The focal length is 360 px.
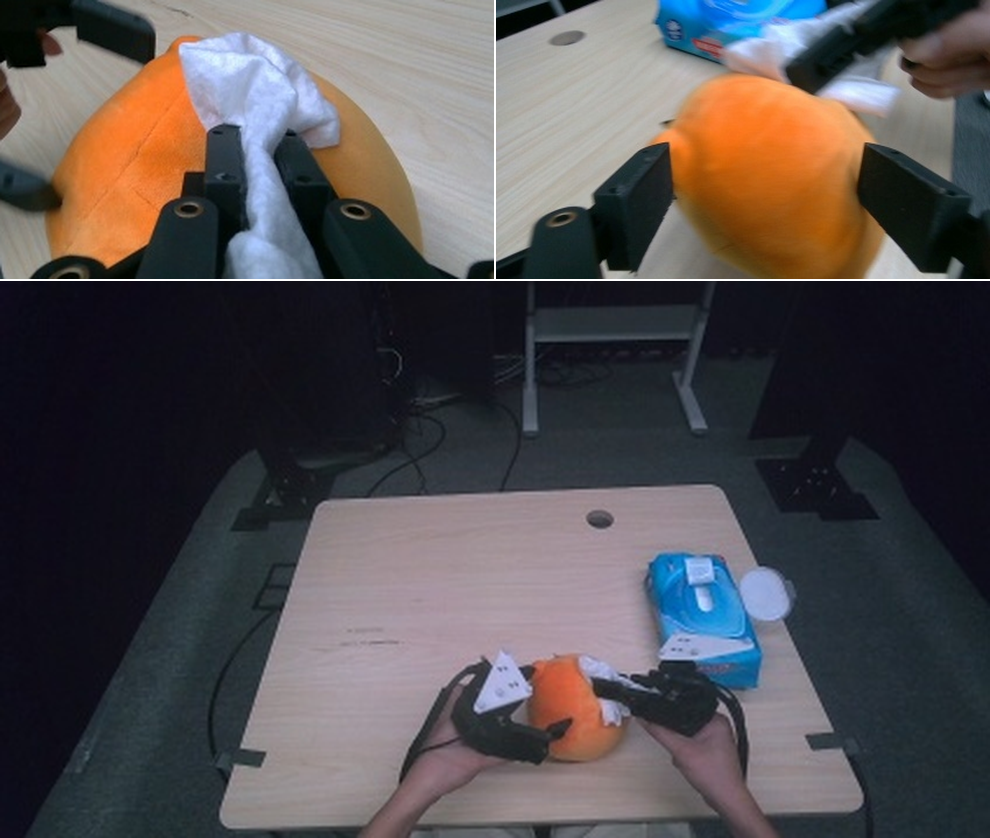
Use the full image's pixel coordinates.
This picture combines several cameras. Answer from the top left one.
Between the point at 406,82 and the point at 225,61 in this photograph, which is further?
the point at 406,82

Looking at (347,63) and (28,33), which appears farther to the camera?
(347,63)

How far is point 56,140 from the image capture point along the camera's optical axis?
0.302 meters

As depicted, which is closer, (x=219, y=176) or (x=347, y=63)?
(x=219, y=176)

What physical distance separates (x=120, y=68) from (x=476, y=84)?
0.299 m

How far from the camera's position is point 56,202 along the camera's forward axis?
10.3cm

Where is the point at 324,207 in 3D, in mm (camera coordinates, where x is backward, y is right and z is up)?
(-78, 16, -14)

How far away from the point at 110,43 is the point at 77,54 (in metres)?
0.284

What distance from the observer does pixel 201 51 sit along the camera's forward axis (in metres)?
0.117

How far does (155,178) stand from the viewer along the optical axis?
0.098 m

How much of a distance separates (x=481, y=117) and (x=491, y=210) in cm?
5.9

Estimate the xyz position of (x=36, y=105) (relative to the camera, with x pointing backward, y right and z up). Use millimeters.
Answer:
(-351, -219, 35)

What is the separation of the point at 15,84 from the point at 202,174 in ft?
1.354

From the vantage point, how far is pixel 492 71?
0.229 m

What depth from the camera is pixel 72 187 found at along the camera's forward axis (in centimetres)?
10.7

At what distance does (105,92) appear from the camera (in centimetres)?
33.1

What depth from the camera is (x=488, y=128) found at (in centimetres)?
20.4
